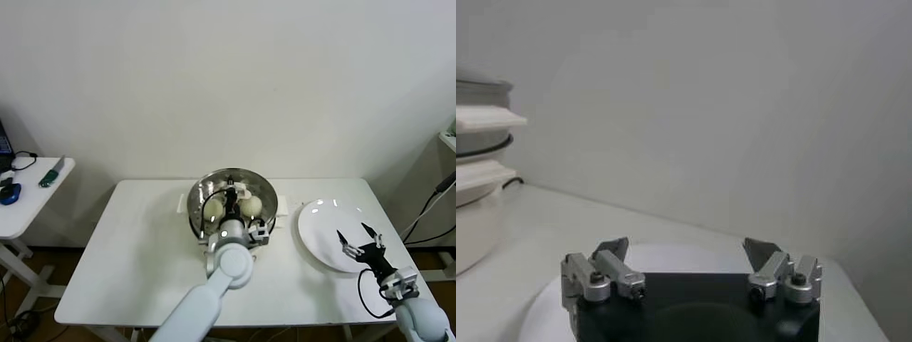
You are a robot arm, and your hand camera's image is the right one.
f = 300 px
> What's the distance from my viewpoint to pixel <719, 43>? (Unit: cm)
53.1cm.
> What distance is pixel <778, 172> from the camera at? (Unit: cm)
55.8cm.
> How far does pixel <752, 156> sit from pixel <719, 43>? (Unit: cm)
20.6cm.
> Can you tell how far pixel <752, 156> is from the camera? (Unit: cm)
56.1cm.
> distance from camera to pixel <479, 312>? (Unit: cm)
30.2cm.
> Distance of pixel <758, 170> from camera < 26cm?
Nope.
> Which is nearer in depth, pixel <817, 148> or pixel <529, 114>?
Pixel <817, 148>.
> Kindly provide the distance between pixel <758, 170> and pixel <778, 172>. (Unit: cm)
3.6cm.
